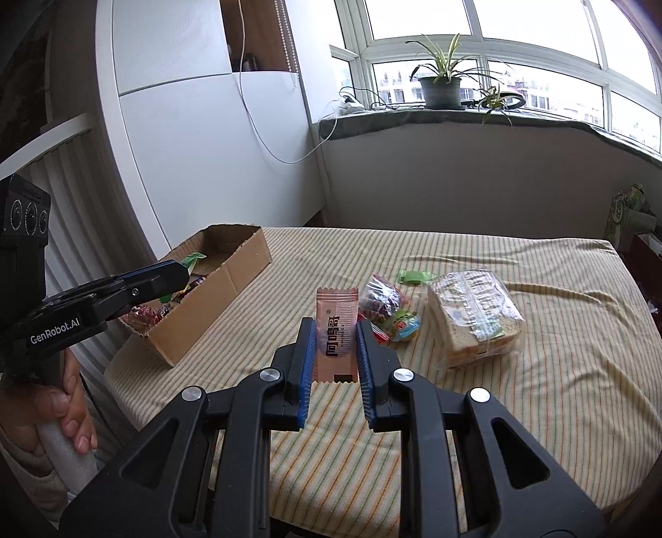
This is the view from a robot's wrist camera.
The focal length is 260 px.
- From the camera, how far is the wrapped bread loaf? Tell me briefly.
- Approximately 20.5 cm.
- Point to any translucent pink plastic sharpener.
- This photo doesn't show any translucent pink plastic sharpener.
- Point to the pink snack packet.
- (335, 331)
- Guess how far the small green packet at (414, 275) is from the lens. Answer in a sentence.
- I'd estimate 32.7 cm.
